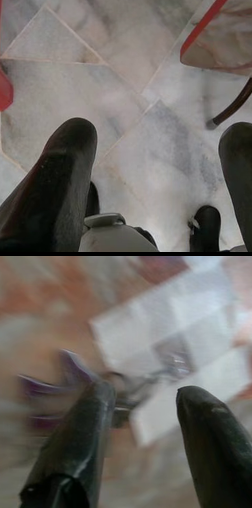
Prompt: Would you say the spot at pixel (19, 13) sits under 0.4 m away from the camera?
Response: No.

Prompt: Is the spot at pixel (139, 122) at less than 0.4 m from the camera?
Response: No.

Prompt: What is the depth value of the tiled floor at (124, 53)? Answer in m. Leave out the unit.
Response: 0.699

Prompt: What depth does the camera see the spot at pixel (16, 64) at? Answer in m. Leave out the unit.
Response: 0.651

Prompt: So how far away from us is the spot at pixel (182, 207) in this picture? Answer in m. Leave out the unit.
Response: 0.669

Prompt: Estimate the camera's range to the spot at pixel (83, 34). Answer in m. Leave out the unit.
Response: 0.687

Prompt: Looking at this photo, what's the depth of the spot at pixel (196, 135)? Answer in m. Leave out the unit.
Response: 0.700

